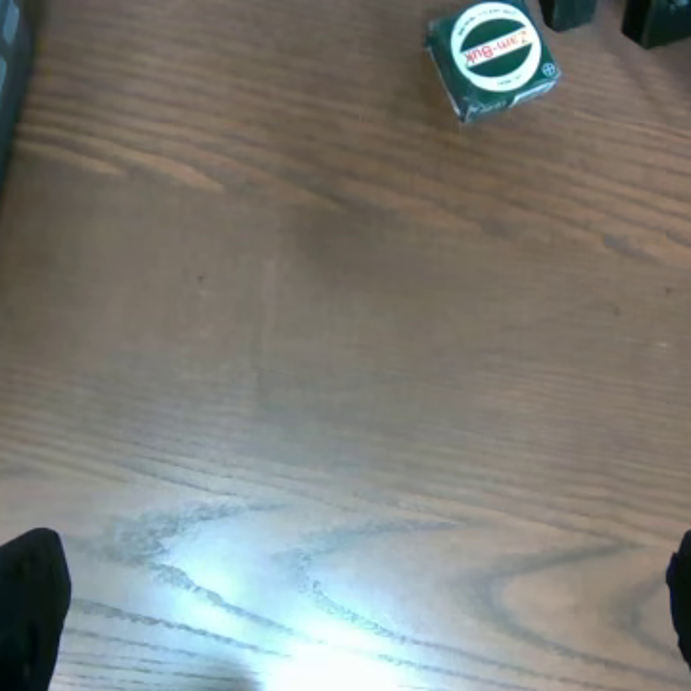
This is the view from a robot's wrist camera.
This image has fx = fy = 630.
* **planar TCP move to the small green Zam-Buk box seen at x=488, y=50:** Right by 7.5 centimeters, up by 6.7 centimeters
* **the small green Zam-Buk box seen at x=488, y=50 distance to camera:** 37.7 centimeters
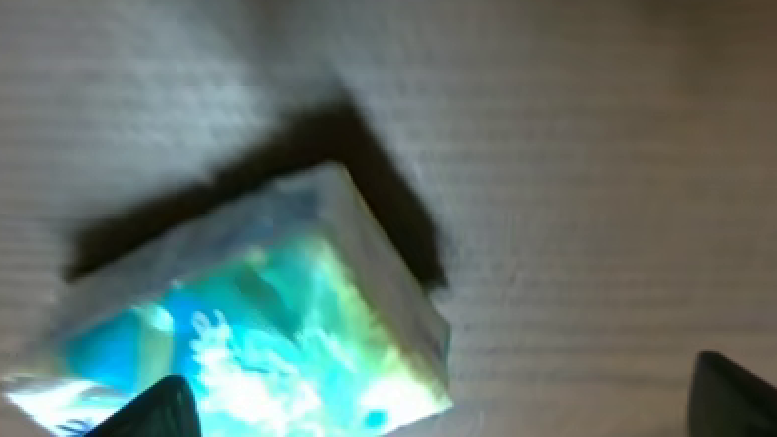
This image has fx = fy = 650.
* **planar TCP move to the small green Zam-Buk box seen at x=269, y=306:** Left by 2.8 centimeters, up by 0.3 centimeters
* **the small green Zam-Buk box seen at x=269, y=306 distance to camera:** 11.6 centimeters
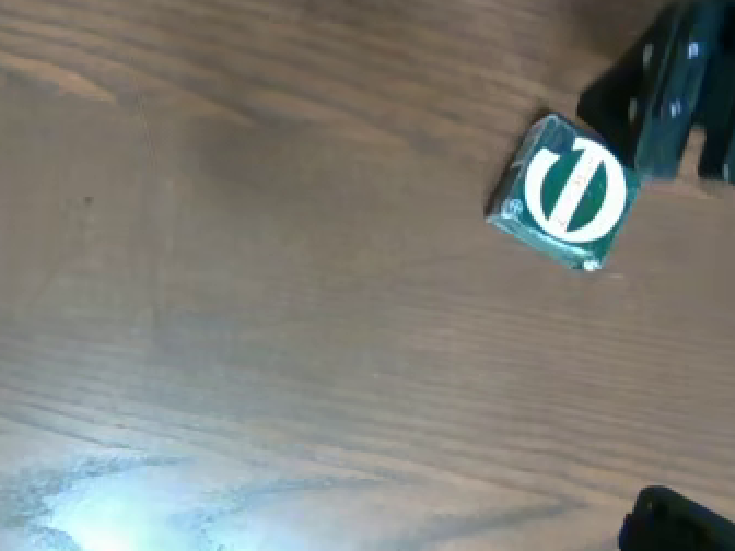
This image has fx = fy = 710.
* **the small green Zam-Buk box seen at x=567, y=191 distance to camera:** 37.7 centimeters
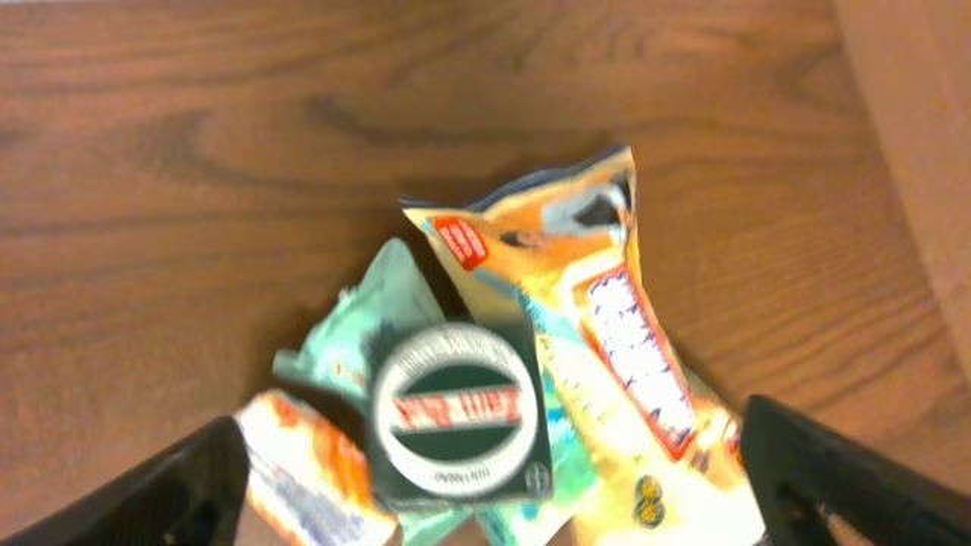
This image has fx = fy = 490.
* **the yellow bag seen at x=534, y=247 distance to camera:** 21.6 centimeters
